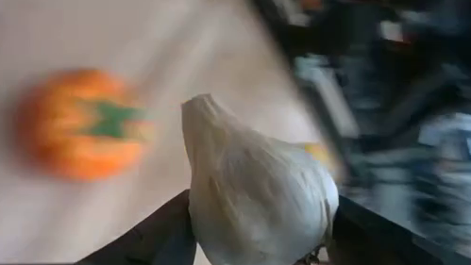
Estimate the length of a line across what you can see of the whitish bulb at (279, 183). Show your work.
Physical span ≈ 4.4 cm
Endpoints: (190, 191), (332, 179)
Span in the image = √((332 - 190)² + (191 - 179)²) = 143 px
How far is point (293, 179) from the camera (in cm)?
8.6
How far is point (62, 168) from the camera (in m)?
0.20
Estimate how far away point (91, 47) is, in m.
0.27
